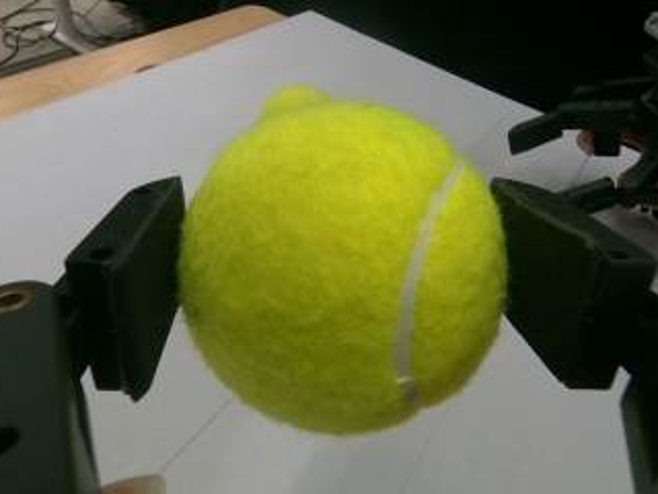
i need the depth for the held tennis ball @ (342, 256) 7.5 cm
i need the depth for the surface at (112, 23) 196.9 cm
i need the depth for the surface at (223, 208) 8.5 cm
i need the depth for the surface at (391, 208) 7.8 cm
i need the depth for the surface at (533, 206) 9.6 cm
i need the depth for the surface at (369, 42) 57.3 cm
